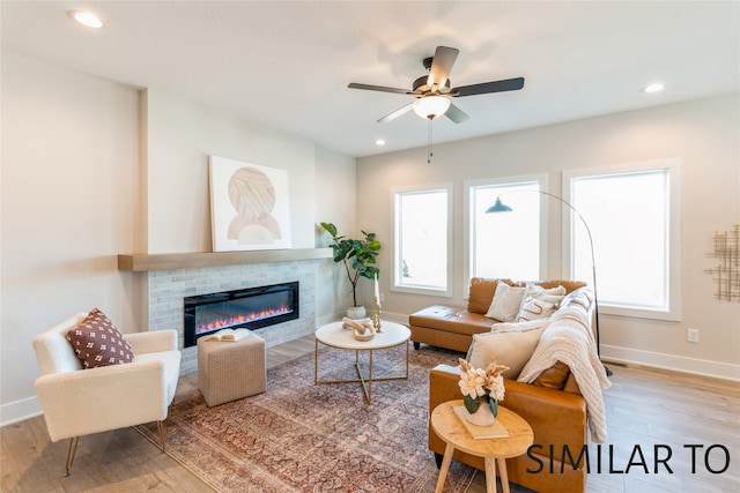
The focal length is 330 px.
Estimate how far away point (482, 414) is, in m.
1.608
